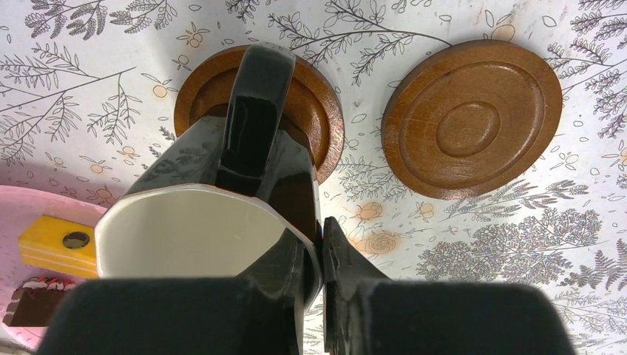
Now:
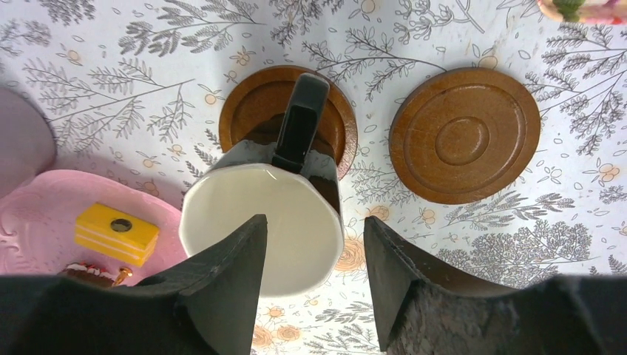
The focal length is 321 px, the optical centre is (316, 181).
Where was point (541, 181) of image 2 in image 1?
[554, 168]
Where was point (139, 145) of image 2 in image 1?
[81, 149]
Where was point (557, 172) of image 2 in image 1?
[573, 158]
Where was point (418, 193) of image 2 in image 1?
[415, 189]
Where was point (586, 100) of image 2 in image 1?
[617, 75]
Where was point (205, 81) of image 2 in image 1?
[149, 69]
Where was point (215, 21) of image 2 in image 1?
out of view
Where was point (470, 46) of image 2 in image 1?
[482, 13]
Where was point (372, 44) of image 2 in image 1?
[358, 13]
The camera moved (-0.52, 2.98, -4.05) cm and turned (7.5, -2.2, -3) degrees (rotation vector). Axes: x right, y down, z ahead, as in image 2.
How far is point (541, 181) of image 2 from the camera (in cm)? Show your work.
Match in image 1: (554, 168)
Lens distortion: small
Without the rotation = (554, 168) rotated by (-7.5, 2.2, 3) degrees = (574, 224)
Shift in y = 224 - 181 = 43 px
Pixels from centre = 224 - 181 = 43 px
Depth = (focal length * move down - pixels from centre * move ahead) / shift = (321 * 2.98 - 43 * (-4.05)) / 43 = (956.58 - (-174.15)) / 43 = 1130.73 / 43 = 26.3 cm
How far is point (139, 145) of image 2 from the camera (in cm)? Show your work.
Match in image 1: (81, 149)
Lens distortion: small
Without the rotation = (81, 149) rotated by (-7.5, 2.2, 3) degrees = (102, 180)
Shift in x = 102 - 139 = -37 px
Pixels from centre = 102 - 316 = -214 px
Depth = (focal length * move right - pixels from centre * move ahead) / shift = (321 * (-0.52) - (-214) * (-4.05)) / (-37) = (-166.92 - 866.7) / (-37) = -1033.62 / (-37) = 27.9 cm
